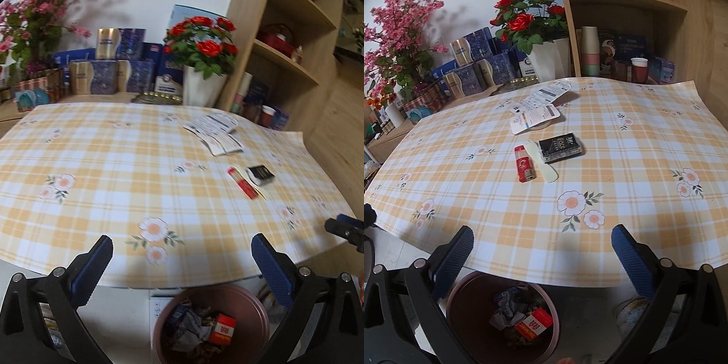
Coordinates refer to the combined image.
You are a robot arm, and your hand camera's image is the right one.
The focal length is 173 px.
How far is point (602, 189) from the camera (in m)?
0.233
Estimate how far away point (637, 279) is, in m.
0.068
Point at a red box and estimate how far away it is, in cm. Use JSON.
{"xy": [534, 323], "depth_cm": 30.8}
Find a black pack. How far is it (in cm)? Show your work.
Location: (561, 147)
Edge pixels: (541, 153), (577, 142)
Span in pixels = √((577 − 541)² + (153 − 142)²) = 38 px
Real span ≈ 6.3 cm
Depth = focal length × real span / span in pixels = 173 × 6.3 / 38 = 28.7 cm
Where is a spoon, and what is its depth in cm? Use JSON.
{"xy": [544, 165], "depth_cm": 28.4}
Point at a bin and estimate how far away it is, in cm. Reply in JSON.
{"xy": [465, 303], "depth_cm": 31.7}
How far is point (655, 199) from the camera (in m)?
0.204
